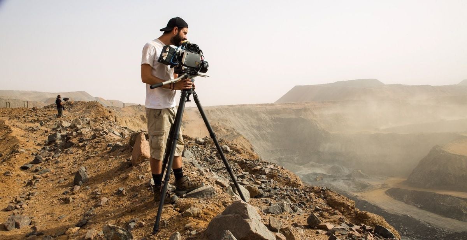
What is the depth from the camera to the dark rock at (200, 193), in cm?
331.1
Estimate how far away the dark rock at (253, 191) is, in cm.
494.1
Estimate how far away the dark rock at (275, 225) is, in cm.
280.5
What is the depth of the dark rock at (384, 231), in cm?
418.0
